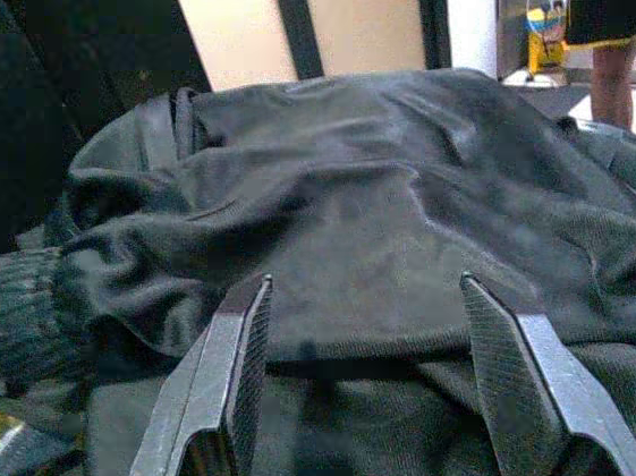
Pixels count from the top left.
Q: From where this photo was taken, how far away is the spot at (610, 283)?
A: 13.9 cm.
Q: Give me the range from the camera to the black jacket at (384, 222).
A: 15.7 cm.
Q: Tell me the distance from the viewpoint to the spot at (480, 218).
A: 16.3 cm.
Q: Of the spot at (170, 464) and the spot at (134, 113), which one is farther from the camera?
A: The spot at (134, 113).
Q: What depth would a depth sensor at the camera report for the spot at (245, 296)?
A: 9.7 cm.
